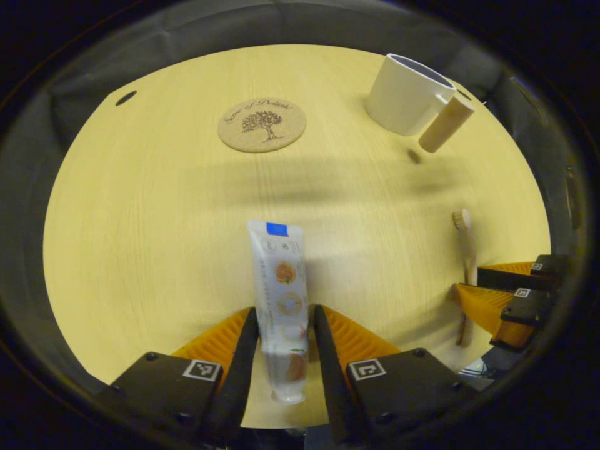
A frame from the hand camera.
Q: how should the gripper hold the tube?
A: Grip it gently across its sides so the contents don't get squeezed out.
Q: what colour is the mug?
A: The mug is white.
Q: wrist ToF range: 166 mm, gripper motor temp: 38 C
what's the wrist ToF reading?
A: 166 mm
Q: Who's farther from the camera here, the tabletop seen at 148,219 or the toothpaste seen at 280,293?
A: tabletop
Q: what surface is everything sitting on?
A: a light wood-look tabletop
